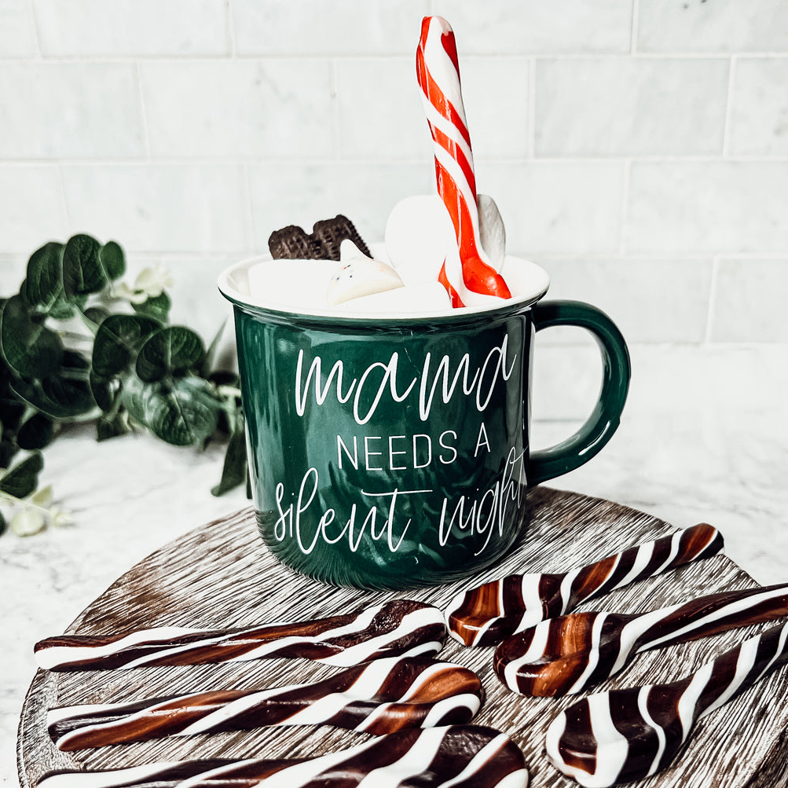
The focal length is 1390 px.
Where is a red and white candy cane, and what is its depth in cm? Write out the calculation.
Location: (455, 166)
Opposite edges: (429, 16), (474, 298)
Size in the image = √((474 - 429)² + (298 - 16)²) = 286 px
Real size ≈ 8.3 cm
Distance from the camera = focal length × real size / size in the image = 1390 × 8.3 / 286 = 40.3 cm
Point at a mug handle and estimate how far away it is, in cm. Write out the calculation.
Location: (607, 393)
Opposite edges: (569, 470), (594, 308)
Size in the image = √((594 - 569)² + (470 - 308)²) = 164 px
Real size ≈ 5.4 cm
Distance from the camera = focal length × real size / size in the image = 1390 × 5.4 / 164 = 45.8 cm
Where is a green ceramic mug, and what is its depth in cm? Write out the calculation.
Location: (403, 429)
Opposite edges: (250, 457), (626, 392)
Size in the image = √((626 - 250)² + (457 - 392)²) = 382 px
Real size ≈ 11.3 cm
Distance from the camera = focal length × real size / size in the image = 1390 × 11.3 / 382 = 41.1 cm
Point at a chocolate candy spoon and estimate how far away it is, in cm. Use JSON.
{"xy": [328, 778], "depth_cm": 34.6}
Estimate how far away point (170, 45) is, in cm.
57.6
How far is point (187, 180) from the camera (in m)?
0.60
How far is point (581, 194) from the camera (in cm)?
60.9
